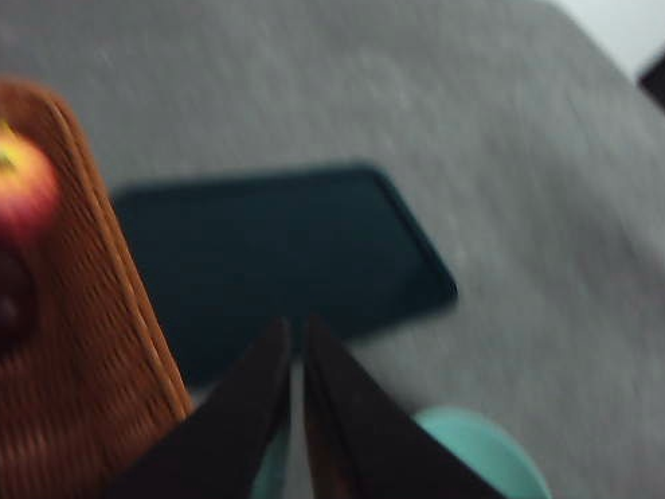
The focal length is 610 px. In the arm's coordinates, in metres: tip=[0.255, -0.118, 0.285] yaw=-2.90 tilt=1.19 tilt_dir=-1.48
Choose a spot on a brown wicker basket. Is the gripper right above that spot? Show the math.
Brown wicker basket: at (92, 392)
Going straight down, the gripper lands: below the image
Error right in the image ≈ -0.032 m
Error up in the image ≈ 0.100 m
Image right, in the arm's axes = (cos(yaw), sin(yaw)) = (cos(-2.90), sin(-2.90)) = (-0.971, -0.239)
Image up, in the arm's axes = (-sin(yaw), cos(yaw)) = (0.239, -0.971)
Move = error right × image right + error up × image up = -0.032 × (-0.971, -0.239) + 0.100 × (0.239, -0.971) = (0.055, -0.089) m
New position = tip + move = (0.255, -0.118) + (0.055, -0.089) = (0.310, -0.207) m
Length of the move = √(0.055² + (-0.089)²) = 0.105 m
Lined up (within 0.02 m)? 0.105 ≥ 0.02, so no
